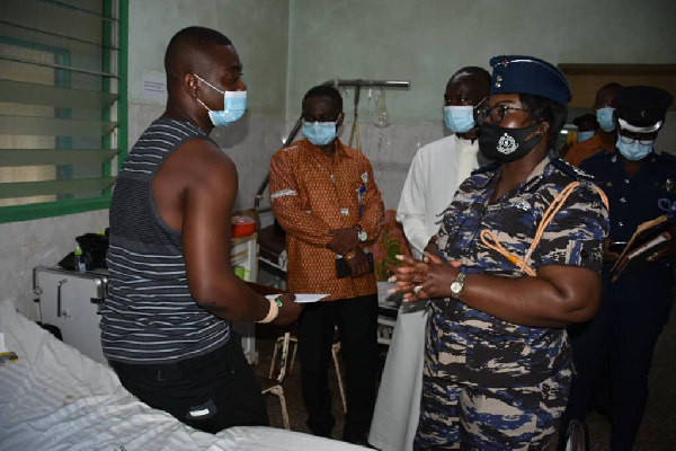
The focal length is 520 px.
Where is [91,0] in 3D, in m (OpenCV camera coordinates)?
(-1.37, -1.25, 2.92)

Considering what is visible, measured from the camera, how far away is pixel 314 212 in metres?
2.78

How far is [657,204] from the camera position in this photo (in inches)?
93.7

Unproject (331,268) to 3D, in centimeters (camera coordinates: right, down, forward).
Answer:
(-3, 23, 272)

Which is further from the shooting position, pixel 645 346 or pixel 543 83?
pixel 645 346

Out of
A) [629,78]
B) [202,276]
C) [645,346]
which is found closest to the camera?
[202,276]

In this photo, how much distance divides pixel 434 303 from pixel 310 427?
1516 mm

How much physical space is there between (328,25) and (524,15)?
173cm

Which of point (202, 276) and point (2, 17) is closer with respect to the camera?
point (202, 276)

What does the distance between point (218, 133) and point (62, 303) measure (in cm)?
189

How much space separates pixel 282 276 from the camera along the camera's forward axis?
14.9 feet

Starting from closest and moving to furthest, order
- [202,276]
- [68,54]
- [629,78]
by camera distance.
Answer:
[202,276] → [68,54] → [629,78]

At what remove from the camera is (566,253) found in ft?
4.47

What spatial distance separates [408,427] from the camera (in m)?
2.52

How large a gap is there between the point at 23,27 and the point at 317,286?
189cm

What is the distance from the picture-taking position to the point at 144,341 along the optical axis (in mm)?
1409

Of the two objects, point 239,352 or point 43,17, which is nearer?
point 239,352

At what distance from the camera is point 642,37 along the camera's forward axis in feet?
13.8

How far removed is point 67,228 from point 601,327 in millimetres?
2752

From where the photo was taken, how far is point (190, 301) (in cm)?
142

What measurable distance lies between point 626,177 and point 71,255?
274cm

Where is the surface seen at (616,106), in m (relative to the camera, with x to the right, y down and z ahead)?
(1.28, -0.55, 2.41)

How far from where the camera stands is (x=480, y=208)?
165cm
